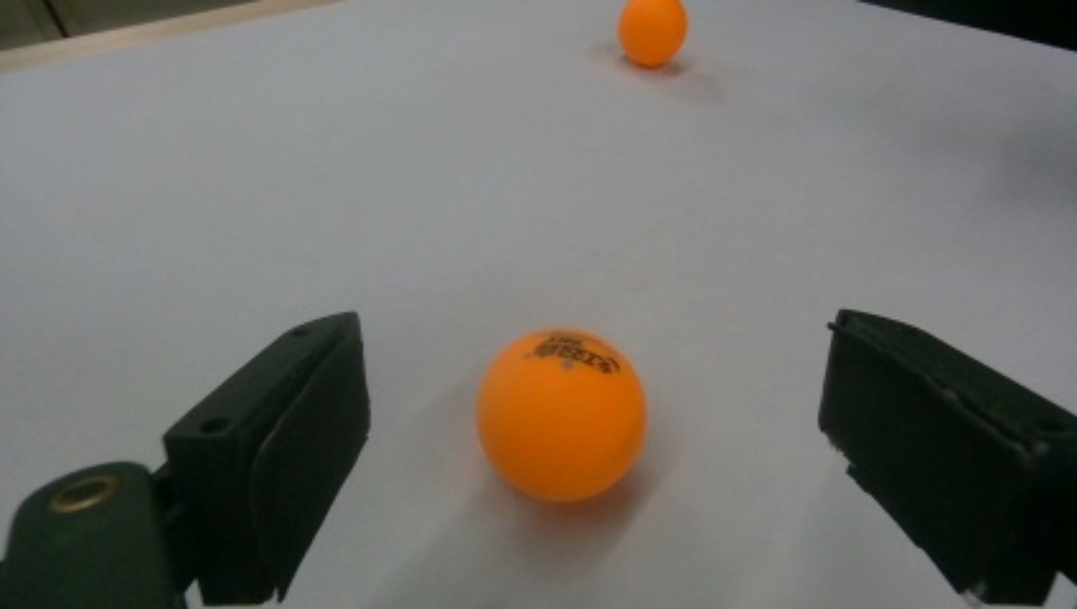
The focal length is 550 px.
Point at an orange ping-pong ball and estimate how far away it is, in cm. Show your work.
Pixel: (651, 29)
Edge pixels: (621, 34), (684, 34)
Apparent size = 684 − 621 = 63 px
Actual size ≈ 3.6 cm
Depth = focal length × actual size ÷ apparent size = 550 × 3.6 ÷ 63 = 31.4 cm
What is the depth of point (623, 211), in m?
0.229
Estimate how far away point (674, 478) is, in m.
0.146
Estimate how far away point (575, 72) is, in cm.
32.1
